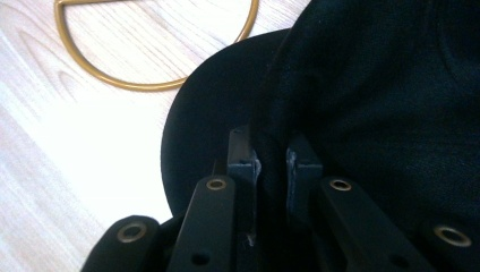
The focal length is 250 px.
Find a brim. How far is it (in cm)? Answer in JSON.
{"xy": [211, 110], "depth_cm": 16.0}
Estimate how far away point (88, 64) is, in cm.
18.5
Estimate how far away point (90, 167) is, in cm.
17.5
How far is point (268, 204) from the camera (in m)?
0.087
